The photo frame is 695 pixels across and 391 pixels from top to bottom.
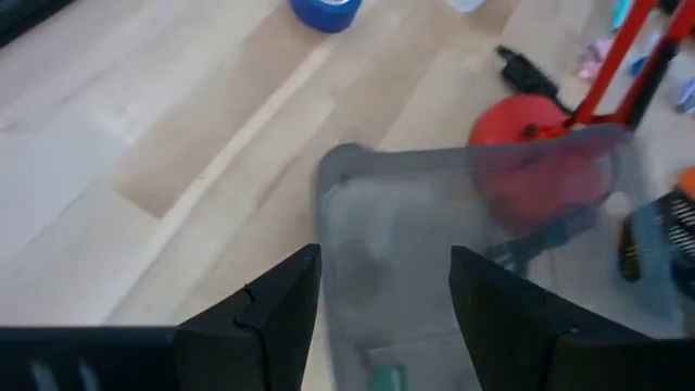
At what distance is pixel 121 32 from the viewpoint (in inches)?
10.05

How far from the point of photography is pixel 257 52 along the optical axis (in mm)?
289

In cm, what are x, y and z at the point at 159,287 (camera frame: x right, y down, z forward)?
(-12.0, 5.6, 22.0)

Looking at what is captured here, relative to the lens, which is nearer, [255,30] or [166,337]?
[166,337]

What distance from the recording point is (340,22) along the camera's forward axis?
31.0 cm

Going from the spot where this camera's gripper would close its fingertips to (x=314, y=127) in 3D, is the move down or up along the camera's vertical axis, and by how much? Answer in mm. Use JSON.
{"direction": "up", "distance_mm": 77}

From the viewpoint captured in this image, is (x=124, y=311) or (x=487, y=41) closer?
(x=124, y=311)

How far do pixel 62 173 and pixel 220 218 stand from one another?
99 millimetres

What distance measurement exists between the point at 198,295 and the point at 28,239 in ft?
0.33

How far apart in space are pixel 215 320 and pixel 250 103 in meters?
0.24

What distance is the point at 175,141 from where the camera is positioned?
247 mm

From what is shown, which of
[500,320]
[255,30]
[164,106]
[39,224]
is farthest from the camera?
[255,30]

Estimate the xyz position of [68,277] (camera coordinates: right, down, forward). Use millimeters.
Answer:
(-166, 46, 206)

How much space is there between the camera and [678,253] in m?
0.31

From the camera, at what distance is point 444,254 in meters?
0.29

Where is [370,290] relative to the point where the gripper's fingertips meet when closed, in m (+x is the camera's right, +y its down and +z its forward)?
(0.005, 0.049, 0.154)

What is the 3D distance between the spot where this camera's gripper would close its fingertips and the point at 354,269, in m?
0.16

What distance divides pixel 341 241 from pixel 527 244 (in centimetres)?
16.2

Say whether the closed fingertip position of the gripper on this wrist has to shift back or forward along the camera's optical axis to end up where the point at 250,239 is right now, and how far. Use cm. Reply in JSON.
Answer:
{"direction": "forward", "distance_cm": 13.7}

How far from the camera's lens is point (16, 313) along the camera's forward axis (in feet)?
0.63

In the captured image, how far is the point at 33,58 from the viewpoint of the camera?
0.23 metres

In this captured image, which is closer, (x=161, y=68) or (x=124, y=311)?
(x=124, y=311)

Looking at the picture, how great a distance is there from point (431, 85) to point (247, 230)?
22.5 cm

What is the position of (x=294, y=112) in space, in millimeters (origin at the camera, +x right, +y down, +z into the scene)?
(-45, -70, 286)

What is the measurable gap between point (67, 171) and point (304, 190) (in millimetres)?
153

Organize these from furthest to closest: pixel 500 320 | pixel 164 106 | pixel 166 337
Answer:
pixel 164 106 → pixel 500 320 → pixel 166 337

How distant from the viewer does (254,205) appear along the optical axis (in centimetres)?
25.4
